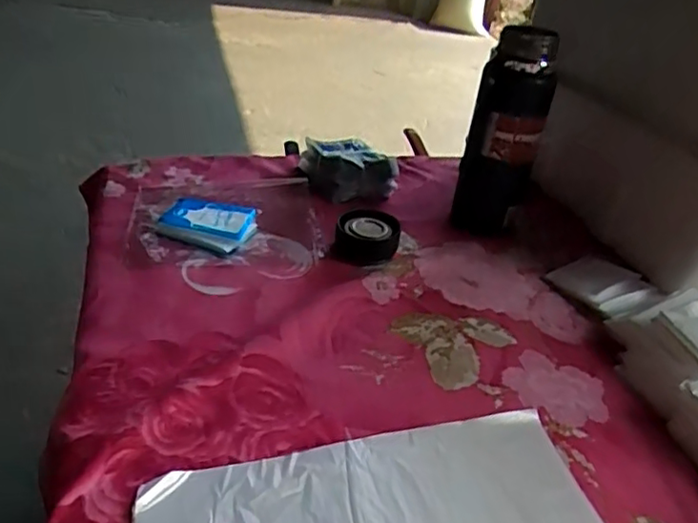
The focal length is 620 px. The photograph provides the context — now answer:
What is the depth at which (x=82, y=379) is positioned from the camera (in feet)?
1.589

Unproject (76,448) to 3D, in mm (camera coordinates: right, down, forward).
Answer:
(-190, 130, 437)

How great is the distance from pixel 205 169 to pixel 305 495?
442 mm

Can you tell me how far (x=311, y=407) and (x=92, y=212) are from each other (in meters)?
0.390

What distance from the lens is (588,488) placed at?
45.1 centimetres

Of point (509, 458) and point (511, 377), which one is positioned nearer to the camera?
point (509, 458)

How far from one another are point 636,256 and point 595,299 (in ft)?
0.354

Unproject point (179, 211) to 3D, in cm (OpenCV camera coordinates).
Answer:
(-17.6, -5.2, 65.1)

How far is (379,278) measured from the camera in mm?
610

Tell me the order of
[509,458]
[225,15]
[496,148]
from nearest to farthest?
[509,458]
[496,148]
[225,15]

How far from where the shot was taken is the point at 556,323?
1.950 feet

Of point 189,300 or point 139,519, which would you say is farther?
point 189,300

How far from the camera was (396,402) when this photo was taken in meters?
0.492

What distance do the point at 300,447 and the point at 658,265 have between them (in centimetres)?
41.9

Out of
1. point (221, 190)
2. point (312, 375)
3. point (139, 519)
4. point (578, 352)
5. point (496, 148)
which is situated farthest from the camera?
point (221, 190)

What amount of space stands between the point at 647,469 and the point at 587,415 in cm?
5.7

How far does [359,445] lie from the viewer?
0.450 m

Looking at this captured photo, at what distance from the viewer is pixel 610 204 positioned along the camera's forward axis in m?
0.698

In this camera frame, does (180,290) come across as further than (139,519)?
Yes

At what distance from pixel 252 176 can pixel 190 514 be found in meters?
0.432

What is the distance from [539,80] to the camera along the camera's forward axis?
0.607 meters

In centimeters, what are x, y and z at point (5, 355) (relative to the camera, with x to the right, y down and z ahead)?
(-74.8, 20.4, 135.9)

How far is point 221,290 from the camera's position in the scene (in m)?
0.585
